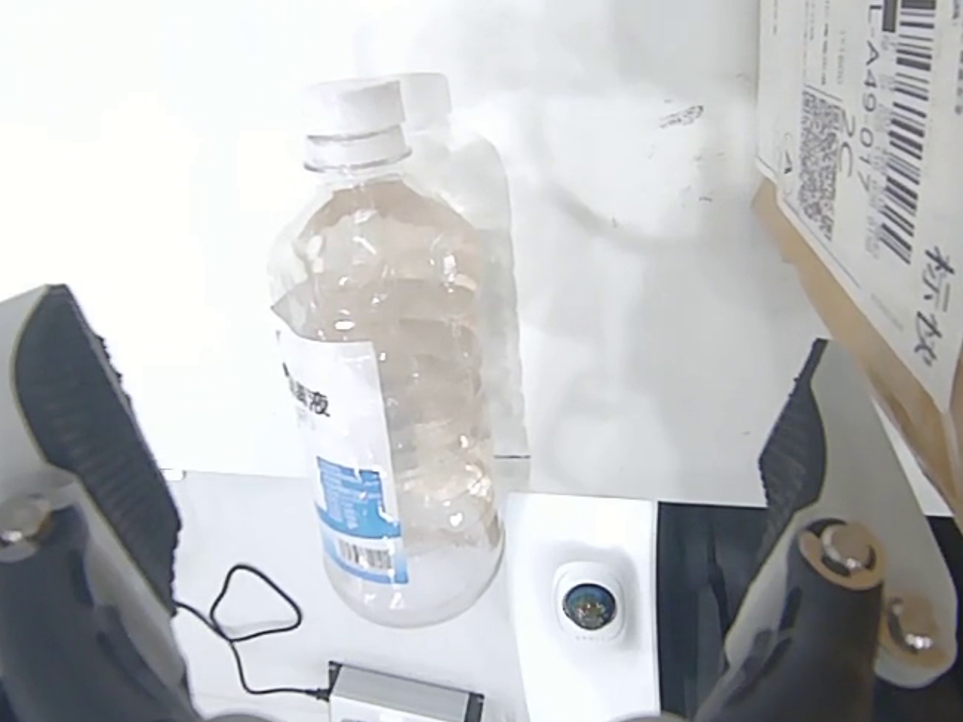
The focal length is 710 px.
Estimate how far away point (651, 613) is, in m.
0.622
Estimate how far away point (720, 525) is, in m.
0.676
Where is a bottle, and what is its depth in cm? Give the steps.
Pixel: (378, 270)
Endpoints: (281, 361), (481, 347)
Size in pixels = sqrt((481 - 281)**2 + (361 - 347)**2) = 200 px
Physical size ~ 6.8 cm
Distance from the camera = focal length * physical size / size in pixels = 710 * 6.8 / 200 = 24.1 cm
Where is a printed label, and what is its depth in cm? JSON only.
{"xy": [332, 378], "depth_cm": 20.5}
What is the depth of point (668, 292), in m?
0.243
